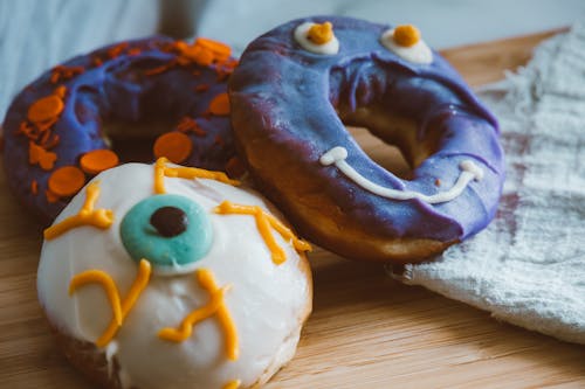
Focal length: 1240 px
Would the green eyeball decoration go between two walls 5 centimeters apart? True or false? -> true
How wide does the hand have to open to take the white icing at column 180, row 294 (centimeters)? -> 7.4 centimeters
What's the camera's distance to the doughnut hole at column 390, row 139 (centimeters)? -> 44.6 centimeters
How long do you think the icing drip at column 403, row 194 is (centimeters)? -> 5.0 centimeters
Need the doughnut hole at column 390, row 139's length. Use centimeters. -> 3.6 centimeters
